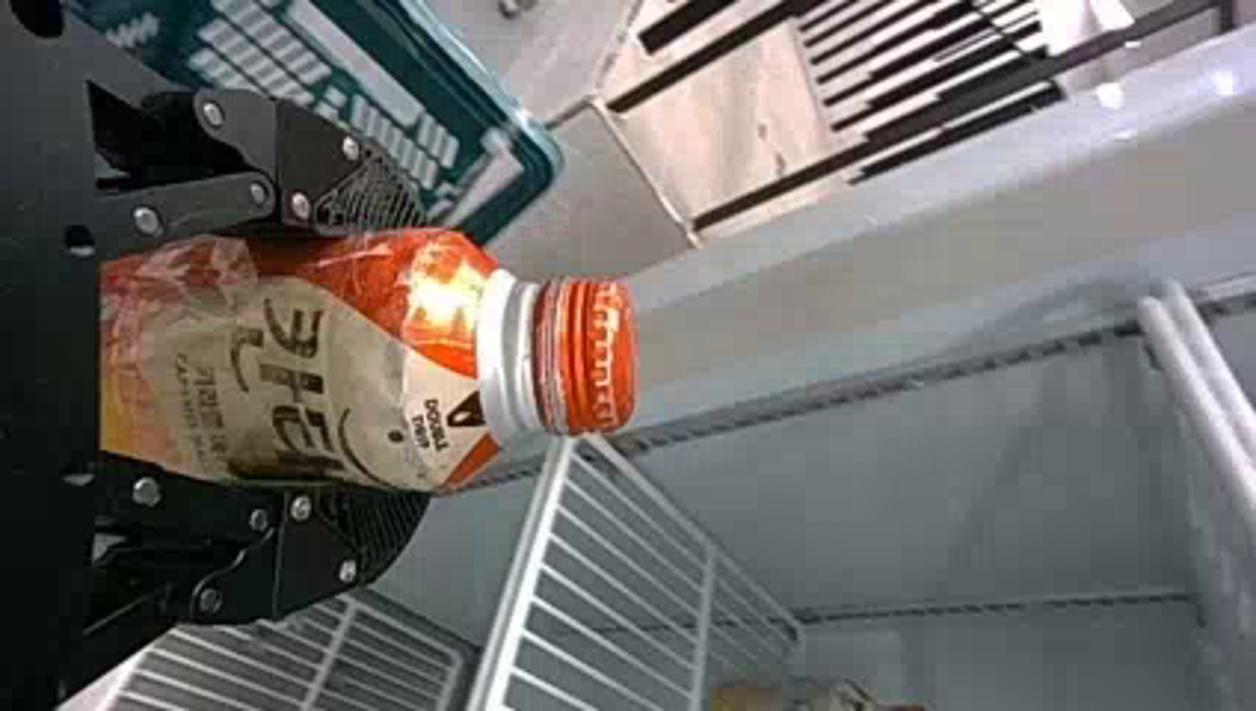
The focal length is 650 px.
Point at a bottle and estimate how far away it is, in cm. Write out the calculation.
Location: (353, 359)
Edge pixels: (368, 235), (368, 484)
Apparent size = 484 - 235 = 249 px
Real size ≈ 5.8 cm
Distance = focal length · real size / apparent size = 650 · 5.8 / 249 = 15.1 cm
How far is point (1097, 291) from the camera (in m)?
0.264
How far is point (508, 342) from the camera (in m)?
0.154
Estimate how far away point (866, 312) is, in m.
0.295
